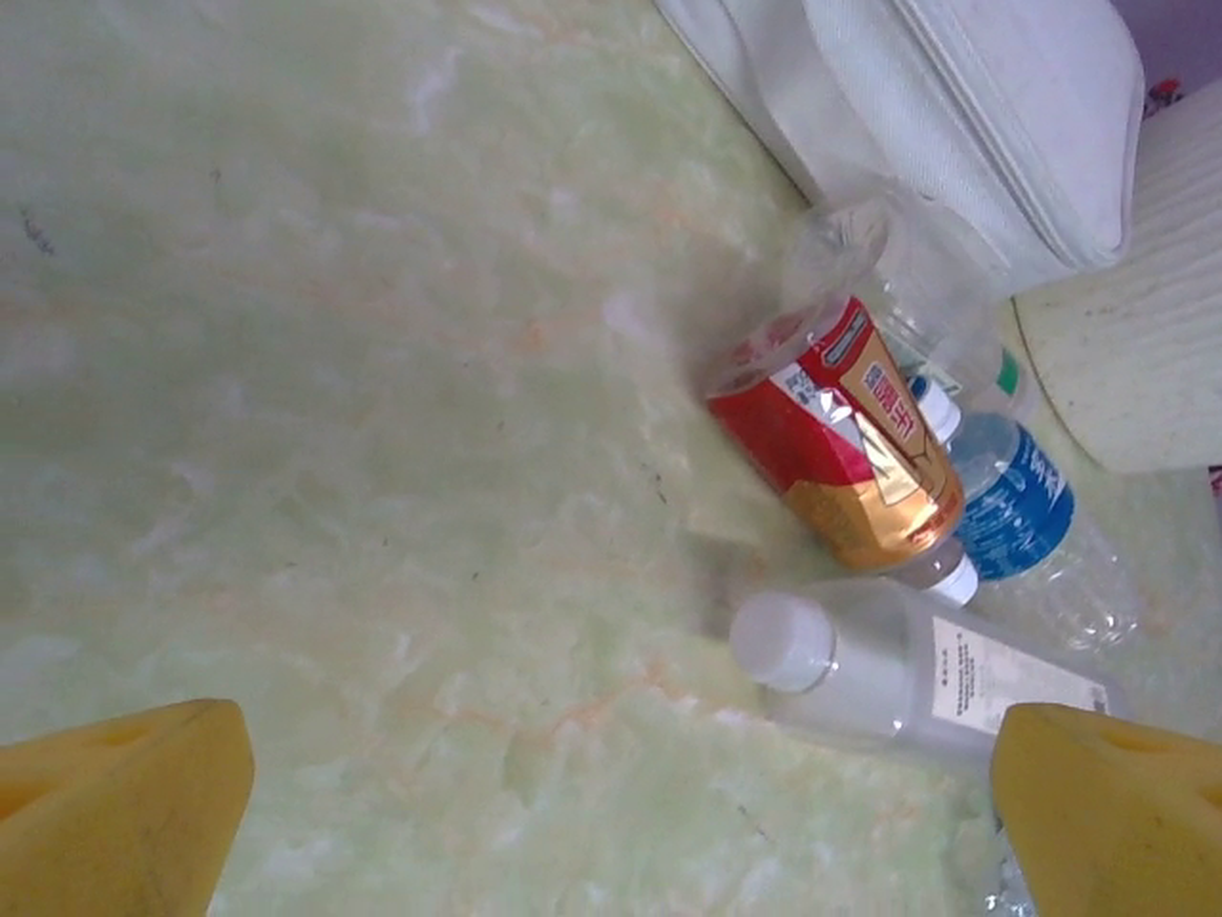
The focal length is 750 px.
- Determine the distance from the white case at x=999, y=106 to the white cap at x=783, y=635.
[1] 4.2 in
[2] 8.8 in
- 2
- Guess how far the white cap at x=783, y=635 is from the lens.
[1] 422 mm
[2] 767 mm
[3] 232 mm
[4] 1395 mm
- 3
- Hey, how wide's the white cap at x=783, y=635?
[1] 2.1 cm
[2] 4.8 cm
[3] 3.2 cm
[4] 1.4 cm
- 3
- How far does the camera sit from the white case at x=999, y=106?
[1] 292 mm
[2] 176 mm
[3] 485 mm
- 1
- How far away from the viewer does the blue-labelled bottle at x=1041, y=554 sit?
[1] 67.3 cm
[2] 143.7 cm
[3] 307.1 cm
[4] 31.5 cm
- 4
